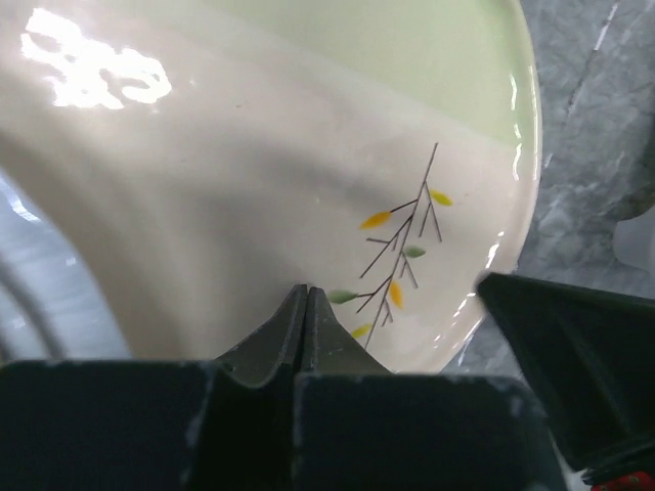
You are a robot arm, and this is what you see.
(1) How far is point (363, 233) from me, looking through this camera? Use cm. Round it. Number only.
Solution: 16
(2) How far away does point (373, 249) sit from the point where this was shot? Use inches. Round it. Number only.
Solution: 6
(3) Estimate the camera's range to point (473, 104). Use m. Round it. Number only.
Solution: 0.17
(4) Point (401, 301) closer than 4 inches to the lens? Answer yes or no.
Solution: no
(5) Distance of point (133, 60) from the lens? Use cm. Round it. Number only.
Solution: 12
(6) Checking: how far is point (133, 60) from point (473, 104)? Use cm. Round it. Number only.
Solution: 13
